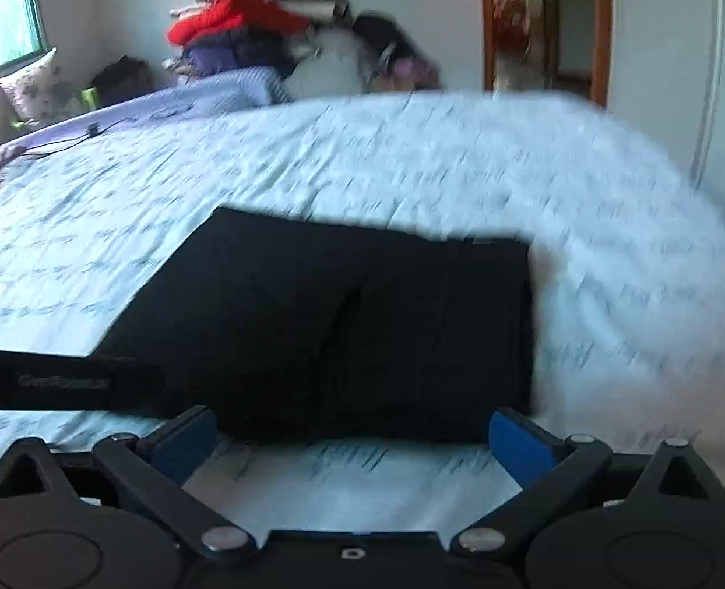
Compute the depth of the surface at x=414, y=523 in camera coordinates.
0.163 m
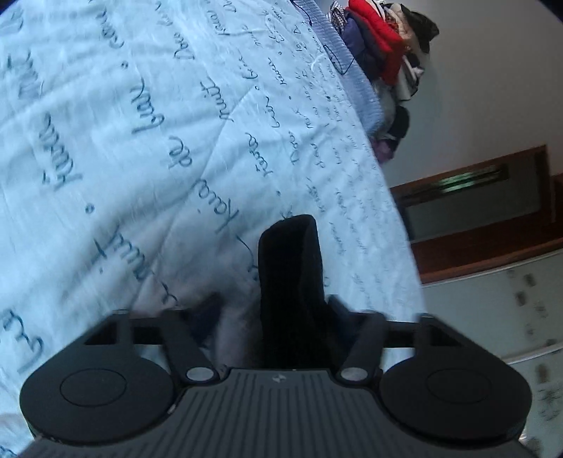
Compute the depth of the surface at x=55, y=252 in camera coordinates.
0.087 m
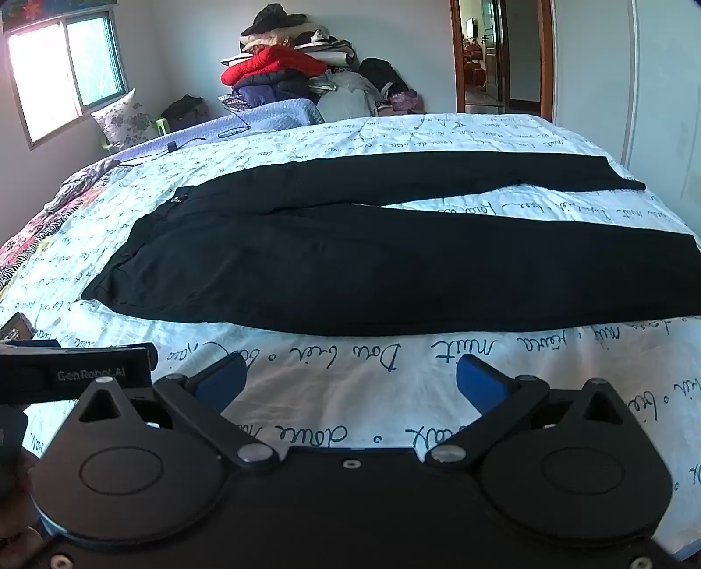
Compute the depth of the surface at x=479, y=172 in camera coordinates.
0.363 m
